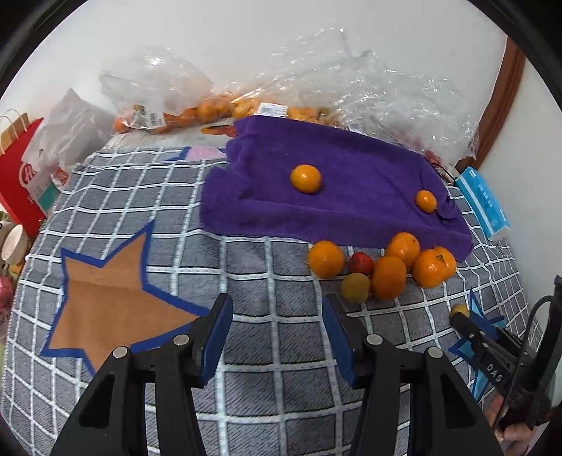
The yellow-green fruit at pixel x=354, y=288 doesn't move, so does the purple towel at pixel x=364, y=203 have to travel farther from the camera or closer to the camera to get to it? closer
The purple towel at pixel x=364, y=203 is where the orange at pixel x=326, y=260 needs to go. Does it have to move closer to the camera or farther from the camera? farther
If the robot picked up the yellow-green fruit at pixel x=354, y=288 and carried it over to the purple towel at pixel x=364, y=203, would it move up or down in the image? up
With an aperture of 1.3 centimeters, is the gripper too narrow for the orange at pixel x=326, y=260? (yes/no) yes
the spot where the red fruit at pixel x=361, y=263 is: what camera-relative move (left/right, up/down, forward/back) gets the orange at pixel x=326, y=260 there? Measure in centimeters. 3 centimeters right, 0 centimeters down, 1 centimeter forward
